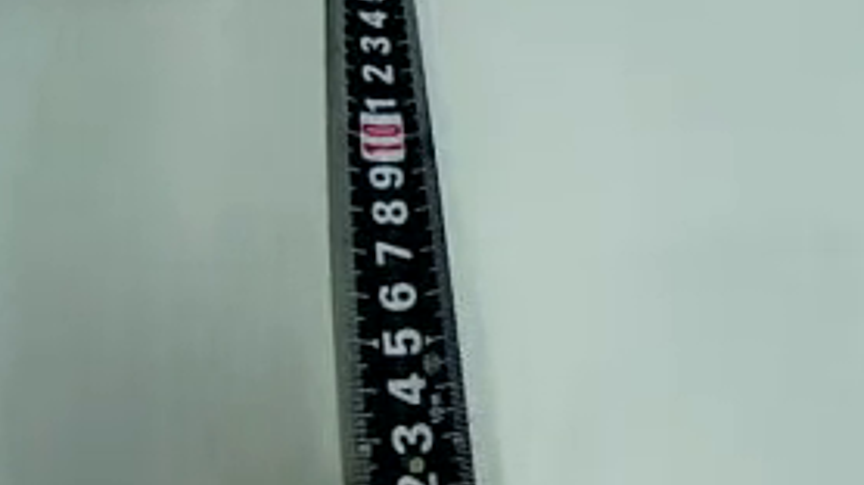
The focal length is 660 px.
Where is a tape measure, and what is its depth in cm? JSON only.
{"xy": [408, 458], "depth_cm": 12.0}
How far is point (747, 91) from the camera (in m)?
0.174
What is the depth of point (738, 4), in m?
0.187
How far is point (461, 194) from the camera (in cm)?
16.3
